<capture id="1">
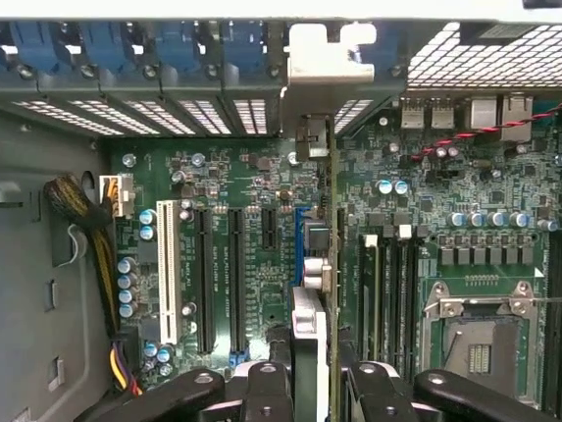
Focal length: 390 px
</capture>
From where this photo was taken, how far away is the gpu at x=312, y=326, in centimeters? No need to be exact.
~13 cm
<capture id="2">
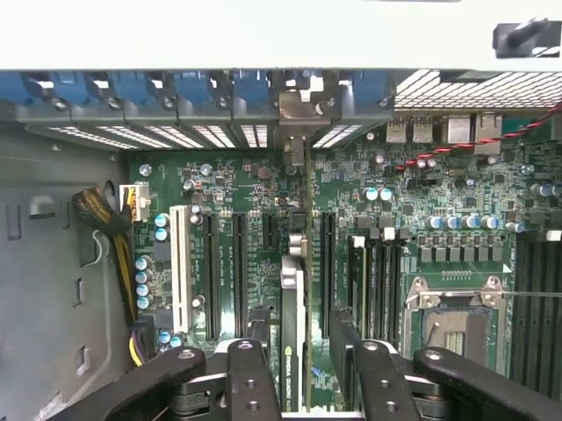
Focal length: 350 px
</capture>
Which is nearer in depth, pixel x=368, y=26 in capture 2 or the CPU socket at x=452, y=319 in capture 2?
Pixel x=368, y=26 in capture 2
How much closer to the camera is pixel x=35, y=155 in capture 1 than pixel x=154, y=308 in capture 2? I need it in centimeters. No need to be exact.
7 cm
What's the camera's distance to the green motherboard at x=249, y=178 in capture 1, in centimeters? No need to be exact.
~24 cm
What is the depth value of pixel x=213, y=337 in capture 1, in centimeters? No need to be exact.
~24 cm
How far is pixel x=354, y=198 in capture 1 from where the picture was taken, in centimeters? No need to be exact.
~24 cm
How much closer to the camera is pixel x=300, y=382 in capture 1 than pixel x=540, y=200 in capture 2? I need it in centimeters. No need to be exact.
12 cm
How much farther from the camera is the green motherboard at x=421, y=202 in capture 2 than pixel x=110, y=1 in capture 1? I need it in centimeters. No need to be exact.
16 cm
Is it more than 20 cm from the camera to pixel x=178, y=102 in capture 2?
No
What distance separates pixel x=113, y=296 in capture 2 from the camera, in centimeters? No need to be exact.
~22 cm
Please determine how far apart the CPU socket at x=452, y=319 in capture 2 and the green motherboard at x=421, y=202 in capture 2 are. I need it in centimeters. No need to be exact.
~9 cm
